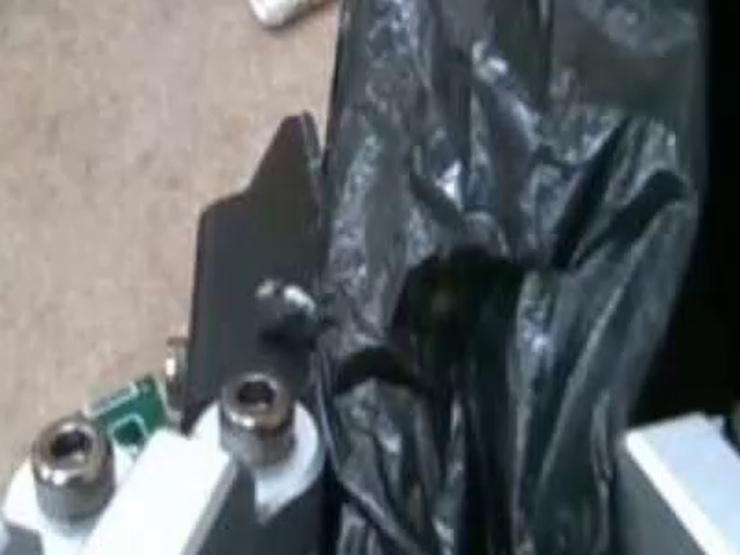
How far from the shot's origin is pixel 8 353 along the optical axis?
546 mm

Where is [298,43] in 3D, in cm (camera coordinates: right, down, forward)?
(-5.7, -13.8, 69.9)

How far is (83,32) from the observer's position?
2.360 ft

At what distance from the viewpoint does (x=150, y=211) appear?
0.607m

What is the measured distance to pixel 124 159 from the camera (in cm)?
63.5

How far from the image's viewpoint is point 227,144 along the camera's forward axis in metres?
0.641

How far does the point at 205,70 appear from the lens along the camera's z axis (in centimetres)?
68.6

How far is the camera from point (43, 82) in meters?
0.690

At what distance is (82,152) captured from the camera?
0.642 meters

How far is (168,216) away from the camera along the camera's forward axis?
60.5 cm
